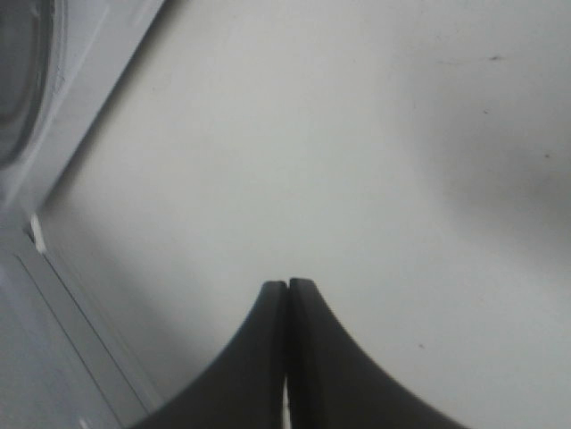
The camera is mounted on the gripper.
Of the spot at (369, 222) and the spot at (493, 127), nearest the camera position is the spot at (493, 127).
Between the spot at (522, 186) and the spot at (146, 139), the one that comes first in depth is the spot at (522, 186).
Looking at the spot at (268, 91) and the spot at (481, 93), the camera sits closer to the spot at (481, 93).
Seen from the camera, the spot at (68, 356) lies at a depth of 355 millimeters.
